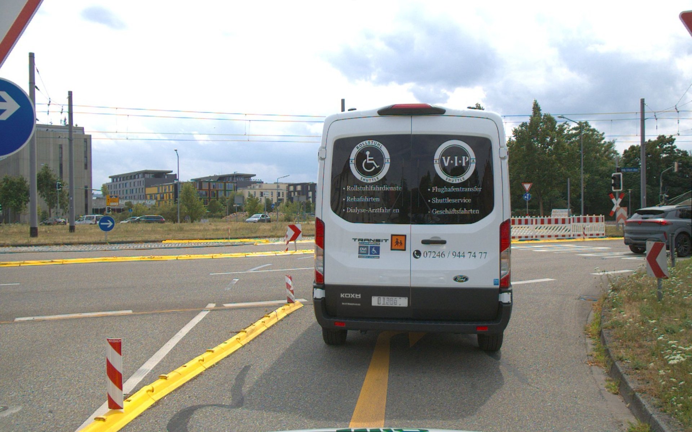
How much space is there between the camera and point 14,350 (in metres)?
6.37

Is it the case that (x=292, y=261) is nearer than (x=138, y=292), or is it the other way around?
(x=138, y=292)

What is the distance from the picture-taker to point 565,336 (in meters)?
7.10

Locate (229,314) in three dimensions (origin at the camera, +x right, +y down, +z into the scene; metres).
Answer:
(-1.78, 1.42, 8.47)

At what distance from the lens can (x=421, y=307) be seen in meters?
5.39

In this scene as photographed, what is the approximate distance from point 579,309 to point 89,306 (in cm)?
775

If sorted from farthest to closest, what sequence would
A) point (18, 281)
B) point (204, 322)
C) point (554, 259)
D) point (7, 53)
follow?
point (554, 259), point (18, 281), point (204, 322), point (7, 53)

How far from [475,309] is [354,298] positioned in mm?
1125

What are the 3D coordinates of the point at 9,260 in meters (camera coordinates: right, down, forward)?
(-10.13, 1.36, 17.22)

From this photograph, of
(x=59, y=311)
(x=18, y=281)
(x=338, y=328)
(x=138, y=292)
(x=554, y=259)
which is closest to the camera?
(x=338, y=328)

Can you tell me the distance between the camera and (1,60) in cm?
442

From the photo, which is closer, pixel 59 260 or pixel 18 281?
pixel 18 281

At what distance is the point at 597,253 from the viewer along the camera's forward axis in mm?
19100

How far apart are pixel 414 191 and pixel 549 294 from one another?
6.10 metres

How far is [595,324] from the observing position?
7.49 m

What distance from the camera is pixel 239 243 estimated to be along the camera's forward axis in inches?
894

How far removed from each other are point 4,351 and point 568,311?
744 centimetres

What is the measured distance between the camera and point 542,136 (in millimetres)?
58387

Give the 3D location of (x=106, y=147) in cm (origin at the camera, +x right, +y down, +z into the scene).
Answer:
(-195, -50, 464)

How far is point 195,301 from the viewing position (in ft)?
32.1

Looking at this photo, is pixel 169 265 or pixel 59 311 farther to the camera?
pixel 169 265

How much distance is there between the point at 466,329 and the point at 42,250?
18998 millimetres

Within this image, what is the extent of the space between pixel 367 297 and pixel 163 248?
17035mm
